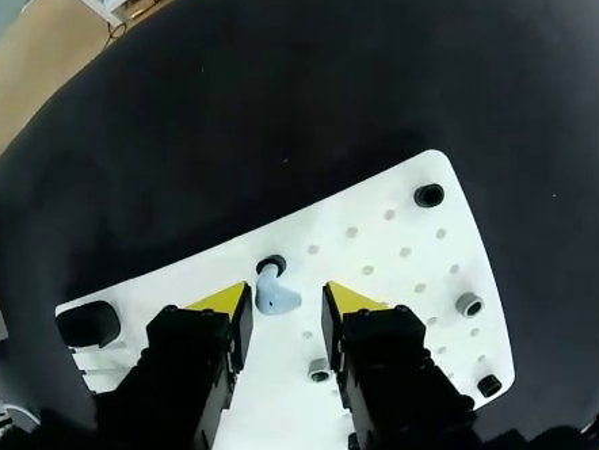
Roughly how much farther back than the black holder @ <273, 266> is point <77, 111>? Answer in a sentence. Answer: The camera's distance to point <77, 111> is greater than its distance to the black holder @ <273, 266> by 4.3 centimeters.
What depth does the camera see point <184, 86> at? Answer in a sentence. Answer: In this image, the depth of point <184, 86> is roughly 15.4 centimeters.
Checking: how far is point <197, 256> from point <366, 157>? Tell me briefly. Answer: Straight-line distance, point <197, 256> to point <366, 157>: 10.2 centimeters.
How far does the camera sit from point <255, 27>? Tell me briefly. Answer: From the lens, point <255, 27> is about 14.6 centimeters away.
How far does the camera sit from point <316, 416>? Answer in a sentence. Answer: The estimated depth of point <316, 416> from the camera is 13.8 centimeters.
